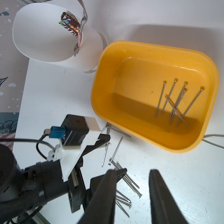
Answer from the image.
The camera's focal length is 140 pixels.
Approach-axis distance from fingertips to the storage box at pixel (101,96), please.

About 25.1 cm along the axis.

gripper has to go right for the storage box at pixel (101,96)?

No.

